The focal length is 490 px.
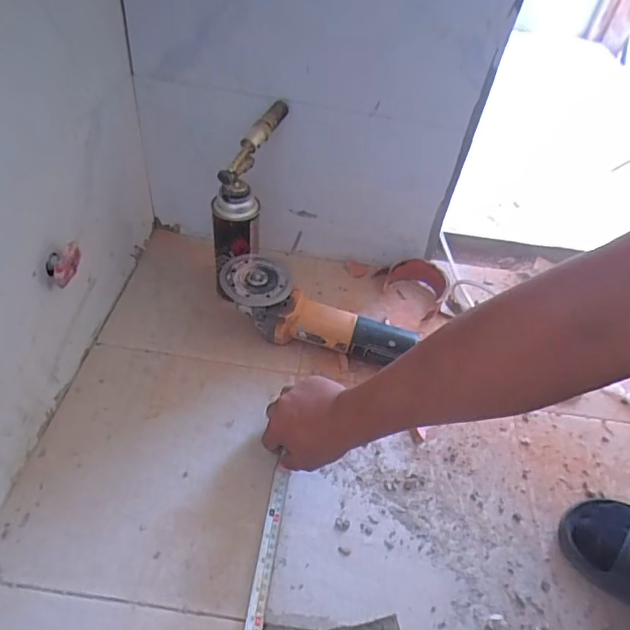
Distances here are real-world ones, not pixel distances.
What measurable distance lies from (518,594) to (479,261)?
0.575 meters

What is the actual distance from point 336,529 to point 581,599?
0.267m

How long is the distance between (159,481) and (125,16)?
0.607m

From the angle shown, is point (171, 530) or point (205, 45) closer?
point (171, 530)

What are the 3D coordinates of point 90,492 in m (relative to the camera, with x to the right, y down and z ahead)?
(-0.252, 0.199, 0.547)

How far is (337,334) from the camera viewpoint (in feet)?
2.217

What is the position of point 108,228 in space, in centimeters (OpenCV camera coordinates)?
(-29.0, -12.1, 68.2)

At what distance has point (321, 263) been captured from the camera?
87.3cm

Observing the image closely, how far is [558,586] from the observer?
0.522 m

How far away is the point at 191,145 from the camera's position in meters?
0.772

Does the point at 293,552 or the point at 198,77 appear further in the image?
the point at 198,77

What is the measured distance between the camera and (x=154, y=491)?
1.810 feet

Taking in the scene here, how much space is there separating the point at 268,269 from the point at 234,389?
0.173 m

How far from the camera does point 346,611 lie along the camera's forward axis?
486 millimetres

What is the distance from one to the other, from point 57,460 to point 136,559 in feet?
0.521

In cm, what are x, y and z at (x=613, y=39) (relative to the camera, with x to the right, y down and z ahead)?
(116.8, -107.6, 190.1)

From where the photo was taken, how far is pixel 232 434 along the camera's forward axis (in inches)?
23.85

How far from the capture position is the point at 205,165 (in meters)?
0.802

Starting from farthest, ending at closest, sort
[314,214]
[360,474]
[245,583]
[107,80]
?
[314,214], [107,80], [360,474], [245,583]

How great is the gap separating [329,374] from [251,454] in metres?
0.170

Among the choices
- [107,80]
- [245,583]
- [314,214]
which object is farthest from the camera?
[314,214]

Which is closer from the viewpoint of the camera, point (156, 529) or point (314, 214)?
point (156, 529)

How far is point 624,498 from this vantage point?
1.983 ft
